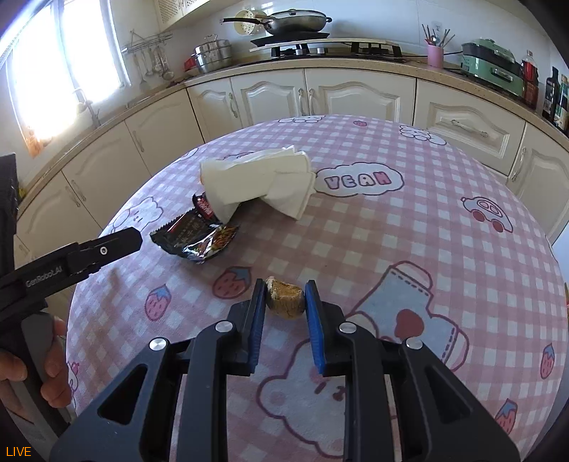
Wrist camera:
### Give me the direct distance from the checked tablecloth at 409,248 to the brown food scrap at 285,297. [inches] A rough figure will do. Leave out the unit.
4

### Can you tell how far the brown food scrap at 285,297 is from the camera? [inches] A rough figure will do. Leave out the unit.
4

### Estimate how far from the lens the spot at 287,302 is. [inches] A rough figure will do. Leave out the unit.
4

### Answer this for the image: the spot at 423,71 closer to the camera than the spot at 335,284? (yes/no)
no

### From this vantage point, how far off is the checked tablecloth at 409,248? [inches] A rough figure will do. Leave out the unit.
6

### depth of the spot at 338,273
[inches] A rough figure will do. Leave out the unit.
6

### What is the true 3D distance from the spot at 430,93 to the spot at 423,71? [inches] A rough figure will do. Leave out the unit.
3

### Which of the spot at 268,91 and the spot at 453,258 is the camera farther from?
spot at 268,91

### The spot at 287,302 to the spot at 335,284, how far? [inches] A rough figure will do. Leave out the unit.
2

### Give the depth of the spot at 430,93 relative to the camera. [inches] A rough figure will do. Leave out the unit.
18

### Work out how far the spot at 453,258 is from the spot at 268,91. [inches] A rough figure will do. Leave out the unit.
37

